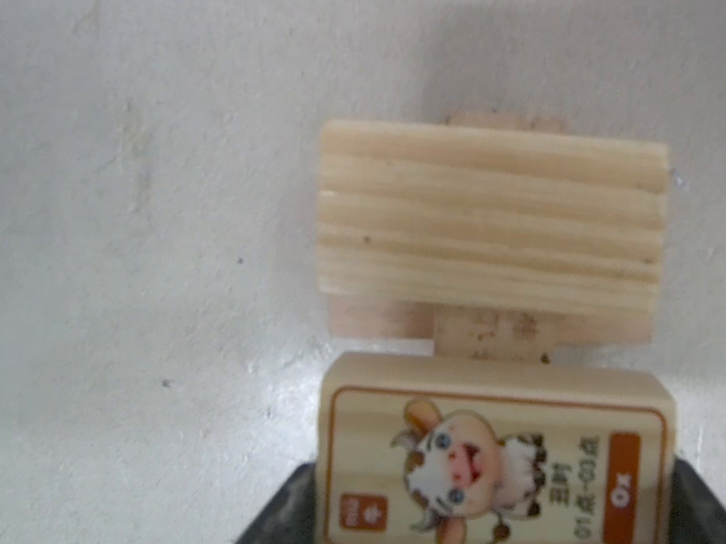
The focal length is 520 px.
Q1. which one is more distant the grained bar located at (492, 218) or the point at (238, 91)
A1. I'd go with the point at (238, 91).

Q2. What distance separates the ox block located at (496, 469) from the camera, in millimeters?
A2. 88mm from the camera.

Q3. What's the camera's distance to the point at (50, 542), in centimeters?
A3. The point at (50, 542) sits about 18.3cm away.

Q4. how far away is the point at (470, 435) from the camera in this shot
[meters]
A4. I'd estimate 0.089m.

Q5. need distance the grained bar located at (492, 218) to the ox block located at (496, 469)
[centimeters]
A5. They're about 3.9cm apart.

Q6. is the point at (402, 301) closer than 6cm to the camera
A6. no

